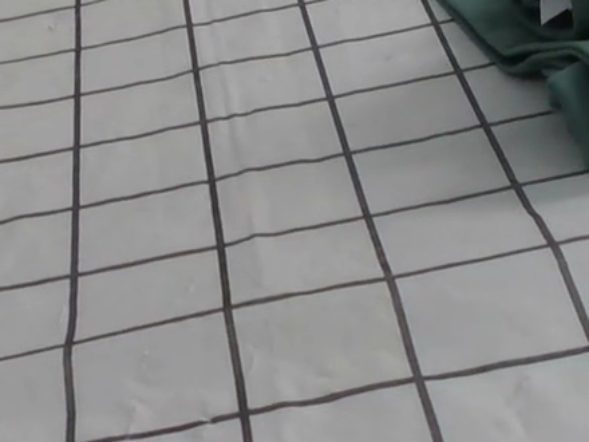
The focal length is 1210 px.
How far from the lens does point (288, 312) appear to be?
349mm

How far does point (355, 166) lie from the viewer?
1.335 ft

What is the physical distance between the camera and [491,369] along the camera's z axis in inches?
12.52

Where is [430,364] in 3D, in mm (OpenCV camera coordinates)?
(37, 39, 323)

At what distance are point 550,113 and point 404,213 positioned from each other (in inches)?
2.84

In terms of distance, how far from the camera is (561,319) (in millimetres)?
331

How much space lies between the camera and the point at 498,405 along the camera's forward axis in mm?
308

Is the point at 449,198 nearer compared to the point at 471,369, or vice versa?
the point at 471,369

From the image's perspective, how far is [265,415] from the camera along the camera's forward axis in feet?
1.036

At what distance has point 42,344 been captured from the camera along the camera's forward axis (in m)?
0.353

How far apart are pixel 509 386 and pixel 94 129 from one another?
208 millimetres

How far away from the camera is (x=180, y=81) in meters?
0.474

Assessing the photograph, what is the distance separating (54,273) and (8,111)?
0.377 feet

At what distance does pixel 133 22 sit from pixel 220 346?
22.2 centimetres

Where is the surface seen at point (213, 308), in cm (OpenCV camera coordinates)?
(-2.4, 2.6, 35.6)

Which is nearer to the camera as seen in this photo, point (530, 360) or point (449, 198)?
point (530, 360)

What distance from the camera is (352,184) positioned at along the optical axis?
40.0 centimetres

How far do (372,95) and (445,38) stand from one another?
0.046m

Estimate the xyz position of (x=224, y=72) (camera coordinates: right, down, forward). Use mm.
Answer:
(-27, -57, 475)

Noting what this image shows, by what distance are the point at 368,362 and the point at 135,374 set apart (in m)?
0.066
